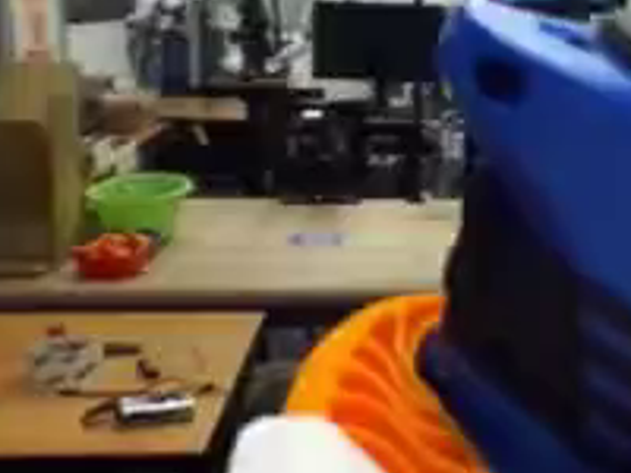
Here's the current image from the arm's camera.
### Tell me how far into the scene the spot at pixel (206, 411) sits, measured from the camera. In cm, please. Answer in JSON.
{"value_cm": 164.8}

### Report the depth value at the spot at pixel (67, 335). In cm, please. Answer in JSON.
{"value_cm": 200.5}

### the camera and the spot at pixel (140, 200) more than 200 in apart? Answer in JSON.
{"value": false}

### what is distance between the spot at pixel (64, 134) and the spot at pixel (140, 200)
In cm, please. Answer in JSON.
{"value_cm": 21.9}

